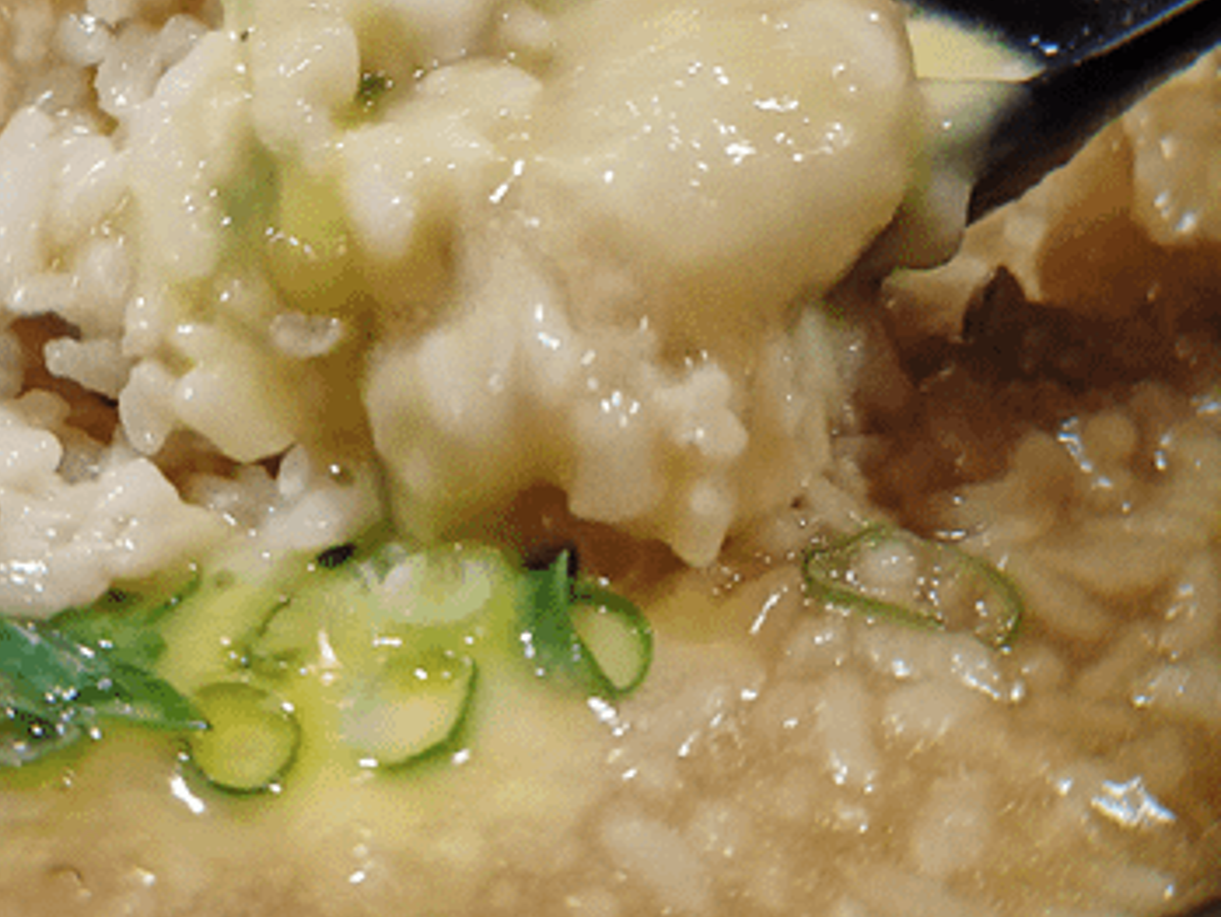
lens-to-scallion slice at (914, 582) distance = 0.16 metres.
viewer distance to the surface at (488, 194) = 0.15 metres.
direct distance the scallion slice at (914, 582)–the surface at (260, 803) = 0.04 metres.
